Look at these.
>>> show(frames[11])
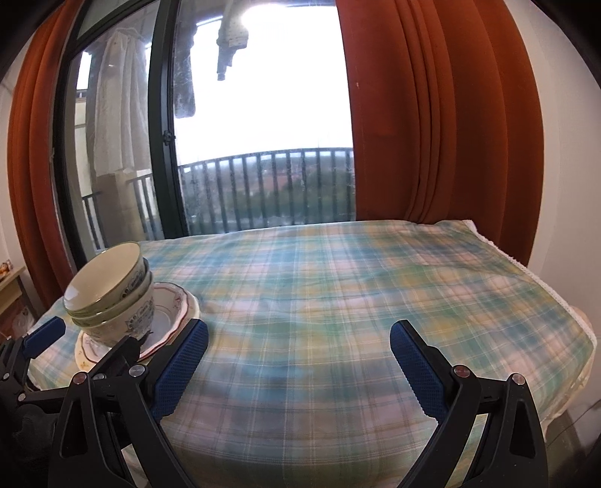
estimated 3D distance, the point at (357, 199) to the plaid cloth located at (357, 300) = 41.7 centimeters
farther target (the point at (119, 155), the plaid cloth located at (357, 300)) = the point at (119, 155)
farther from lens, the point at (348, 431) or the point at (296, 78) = the point at (296, 78)
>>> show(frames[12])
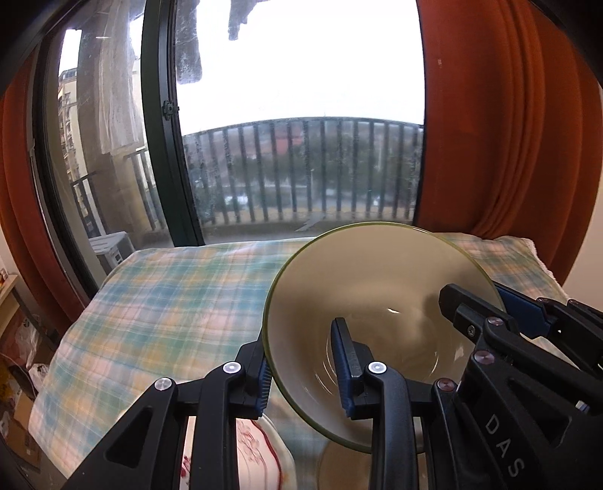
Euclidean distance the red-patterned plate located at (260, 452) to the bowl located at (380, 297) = 16.5 centimeters
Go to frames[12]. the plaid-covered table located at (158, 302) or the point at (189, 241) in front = the plaid-covered table located at (158, 302)
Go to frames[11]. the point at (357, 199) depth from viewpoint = 67.1 centimeters
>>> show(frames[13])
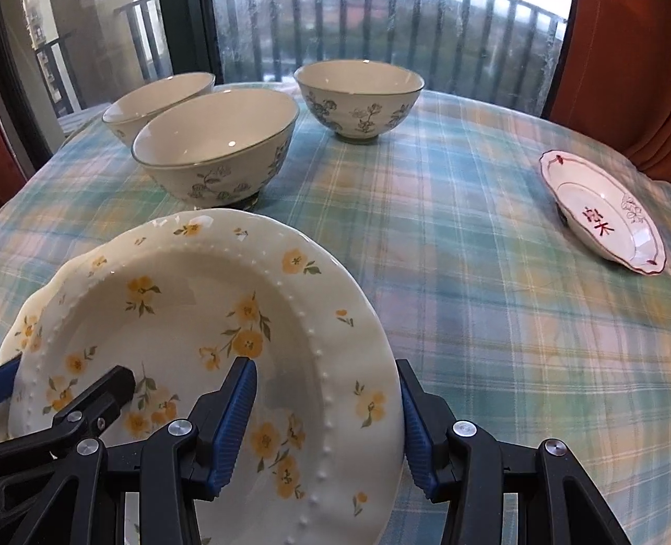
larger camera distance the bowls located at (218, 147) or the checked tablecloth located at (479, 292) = the bowls
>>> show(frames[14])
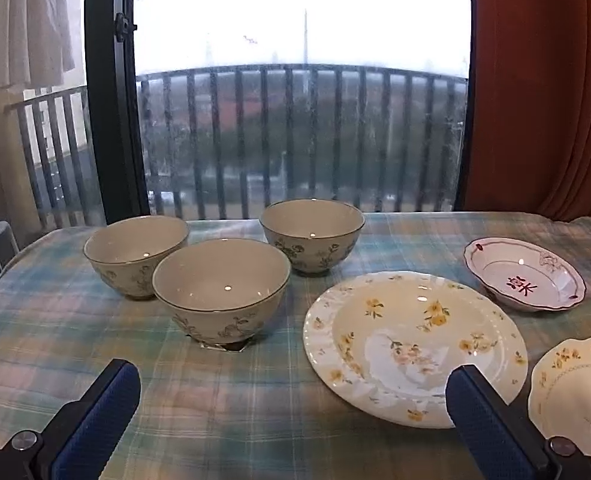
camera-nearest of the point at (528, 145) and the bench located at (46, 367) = the bench located at (46, 367)
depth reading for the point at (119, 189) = 69.4 centimeters
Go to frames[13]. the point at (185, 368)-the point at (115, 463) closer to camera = the point at (115, 463)
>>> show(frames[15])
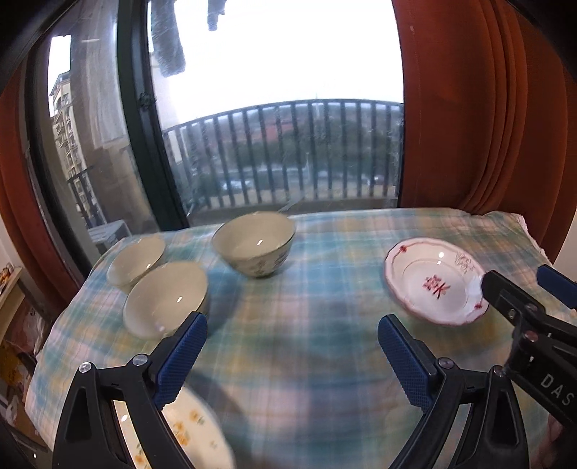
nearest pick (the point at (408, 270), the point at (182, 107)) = the point at (408, 270)
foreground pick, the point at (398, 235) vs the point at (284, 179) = the point at (398, 235)
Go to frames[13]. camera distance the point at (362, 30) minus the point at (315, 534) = 41.2 centimeters
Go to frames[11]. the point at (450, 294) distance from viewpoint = 32.7 centimeters
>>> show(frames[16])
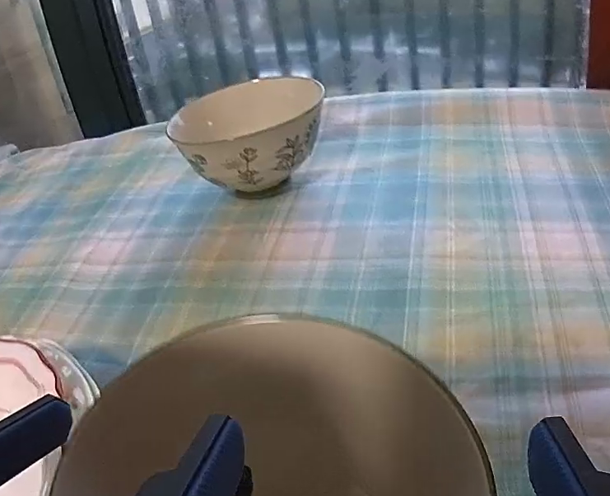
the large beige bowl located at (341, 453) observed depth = 15.2 centimeters
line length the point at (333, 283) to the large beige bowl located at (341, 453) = 16.1 centimeters
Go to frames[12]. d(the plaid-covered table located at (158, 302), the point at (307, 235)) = 47.8 centimeters
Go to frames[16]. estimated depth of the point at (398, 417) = 14.1 centimeters
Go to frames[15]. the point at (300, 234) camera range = 42.0 centimeters
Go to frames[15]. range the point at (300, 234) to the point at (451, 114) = 41.4 centimeters
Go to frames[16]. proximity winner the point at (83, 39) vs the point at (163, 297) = the point at (163, 297)
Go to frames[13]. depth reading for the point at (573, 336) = 18.1 centimeters
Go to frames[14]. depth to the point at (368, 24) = 61.2 centimeters
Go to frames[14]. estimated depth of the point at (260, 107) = 69.7 centimeters
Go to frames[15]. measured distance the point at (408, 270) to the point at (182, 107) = 67.0 centimeters
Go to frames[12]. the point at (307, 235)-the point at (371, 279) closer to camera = the point at (371, 279)
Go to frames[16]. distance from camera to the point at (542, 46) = 58.4 centimeters
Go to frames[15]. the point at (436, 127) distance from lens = 33.1 centimeters
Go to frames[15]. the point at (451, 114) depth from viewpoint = 29.6 centimeters
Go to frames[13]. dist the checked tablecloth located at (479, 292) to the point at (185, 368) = 18.3 centimeters
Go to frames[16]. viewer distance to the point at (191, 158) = 36.3 centimeters
